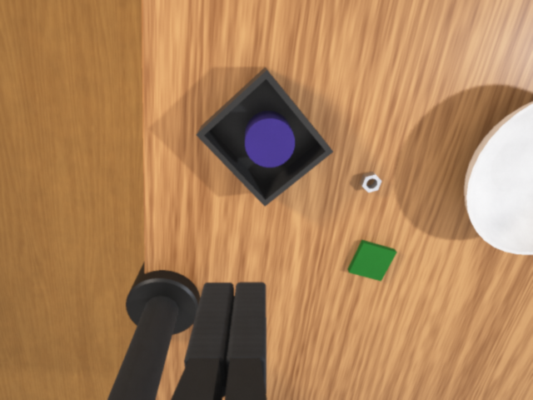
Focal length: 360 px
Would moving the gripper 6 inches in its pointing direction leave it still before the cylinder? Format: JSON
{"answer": true}

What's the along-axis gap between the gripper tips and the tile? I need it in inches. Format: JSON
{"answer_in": 11.5}

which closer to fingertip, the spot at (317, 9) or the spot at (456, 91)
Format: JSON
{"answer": "spot at (317, 9)"}

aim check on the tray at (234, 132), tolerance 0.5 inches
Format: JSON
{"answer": false}

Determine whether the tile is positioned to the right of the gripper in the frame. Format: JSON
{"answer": true}

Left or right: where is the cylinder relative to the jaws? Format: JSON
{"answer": "right"}

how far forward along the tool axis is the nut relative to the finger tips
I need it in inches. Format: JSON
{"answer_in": 11.5}

